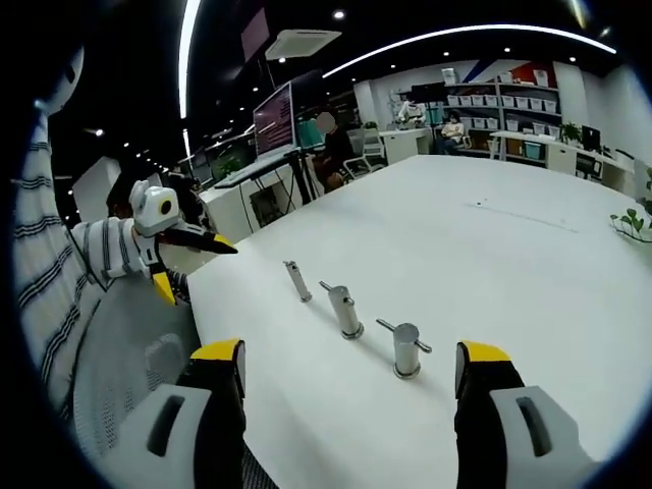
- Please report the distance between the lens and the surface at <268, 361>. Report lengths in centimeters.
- Roughly 22.0 centimeters.
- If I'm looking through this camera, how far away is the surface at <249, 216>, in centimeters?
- Roughly 197.5 centimeters.
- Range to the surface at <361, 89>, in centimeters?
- Roughly 491.9 centimeters.
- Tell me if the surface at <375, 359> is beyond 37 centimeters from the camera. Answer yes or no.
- No.
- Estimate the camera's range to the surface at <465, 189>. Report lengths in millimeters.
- Roughly 509 millimeters.
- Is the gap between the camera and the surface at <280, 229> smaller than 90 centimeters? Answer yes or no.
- Yes.
